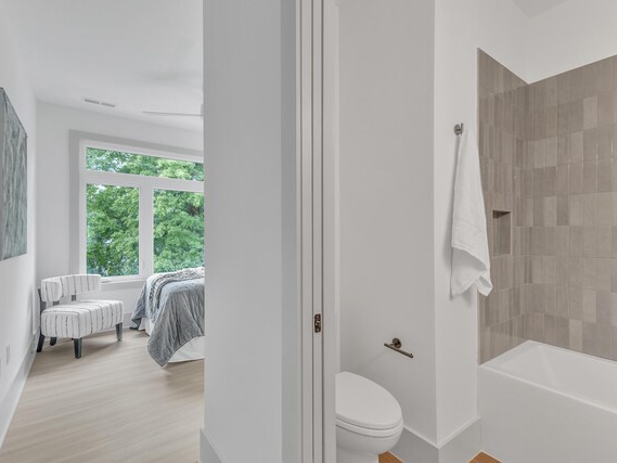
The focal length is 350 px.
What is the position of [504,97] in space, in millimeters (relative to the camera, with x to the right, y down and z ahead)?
(1212, -831, 2196)

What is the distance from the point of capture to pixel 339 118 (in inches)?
86.0

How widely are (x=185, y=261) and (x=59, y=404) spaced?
2809mm

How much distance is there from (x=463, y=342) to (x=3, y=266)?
2.68 meters

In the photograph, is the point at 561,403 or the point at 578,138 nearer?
the point at 561,403

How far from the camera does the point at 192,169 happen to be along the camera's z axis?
5.07m

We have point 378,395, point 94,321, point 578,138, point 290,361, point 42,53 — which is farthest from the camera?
point 94,321

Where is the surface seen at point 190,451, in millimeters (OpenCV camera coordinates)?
(-640, 1190, 1905)

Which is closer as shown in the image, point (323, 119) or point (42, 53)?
point (323, 119)

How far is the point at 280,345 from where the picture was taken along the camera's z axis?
111cm

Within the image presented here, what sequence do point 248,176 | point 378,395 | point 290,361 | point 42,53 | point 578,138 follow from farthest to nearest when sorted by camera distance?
point 42,53 → point 578,138 → point 378,395 → point 248,176 → point 290,361

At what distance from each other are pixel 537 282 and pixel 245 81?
2.32 m

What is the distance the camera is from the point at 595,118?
7.16ft

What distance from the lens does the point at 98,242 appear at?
4.29 m

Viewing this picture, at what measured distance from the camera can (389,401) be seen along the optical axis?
5.31 feet

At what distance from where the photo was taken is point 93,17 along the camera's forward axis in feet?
7.88

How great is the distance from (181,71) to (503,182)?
2.82 metres

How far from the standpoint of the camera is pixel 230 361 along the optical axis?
1.47 metres

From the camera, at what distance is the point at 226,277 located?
1.51 metres

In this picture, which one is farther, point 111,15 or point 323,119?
point 111,15

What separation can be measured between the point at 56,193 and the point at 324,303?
4.06 m

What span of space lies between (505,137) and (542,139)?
374 mm

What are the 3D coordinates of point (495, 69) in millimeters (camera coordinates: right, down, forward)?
(1099, -953, 2095)
